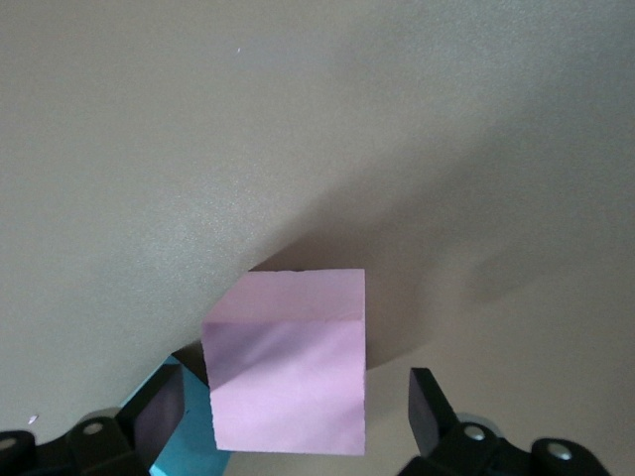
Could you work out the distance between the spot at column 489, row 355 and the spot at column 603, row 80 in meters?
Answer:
0.138 meters
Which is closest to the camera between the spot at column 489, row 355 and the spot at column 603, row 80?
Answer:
the spot at column 603, row 80
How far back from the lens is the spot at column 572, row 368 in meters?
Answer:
0.197 meters
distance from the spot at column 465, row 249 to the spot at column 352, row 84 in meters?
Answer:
0.095 meters
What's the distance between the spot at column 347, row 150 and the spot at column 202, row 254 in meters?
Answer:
0.092 meters
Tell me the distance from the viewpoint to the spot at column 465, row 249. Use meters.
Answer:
0.188 meters
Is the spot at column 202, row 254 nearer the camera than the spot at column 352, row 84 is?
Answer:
nope
